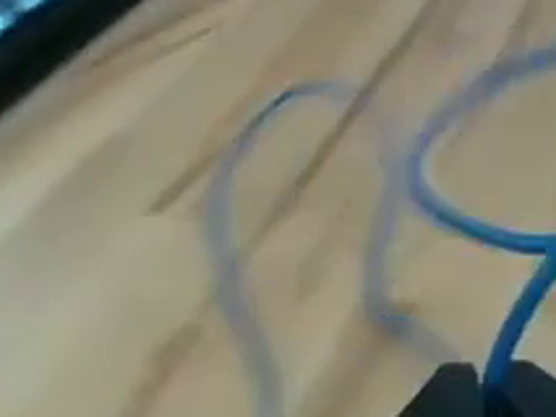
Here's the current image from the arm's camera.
1. camera to the spot at pixel x=283, y=355 distance pls
[A] 23.1 cm [B] 6.3 cm [C] 44.3 cm [D] 12.1 cm
A
2. Need depth of the spot at pixel x=340, y=350 from the camera.
[A] 6.1 cm [B] 3.2 cm [C] 11.8 cm [D] 22.9 cm
D
3. Depth to the spot at pixel x=458, y=225, please.
[A] 45.3 cm [B] 25.9 cm
B
4. What is the distance between the camera and the spot at pixel x=536, y=347?
[A] 45.7 cm [B] 14.8 cm [C] 21.5 cm [D] 31.4 cm
C
5. What's the distance from my viewpoint to the spot at pixel x=50, y=360?
[A] 38.9 cm [B] 24.9 cm
B
6. How far is the spot at pixel x=137, y=308 from where the picture was taken?
[A] 25.9 cm [B] 12.3 cm [C] 114.6 cm [D] 54.5 cm
A
7. The spot at pixel x=536, y=347 and the spot at pixel x=283, y=355: distance?
[A] 11.8 cm [B] 4.0 cm [C] 2.3 cm [D] 6.8 cm
D
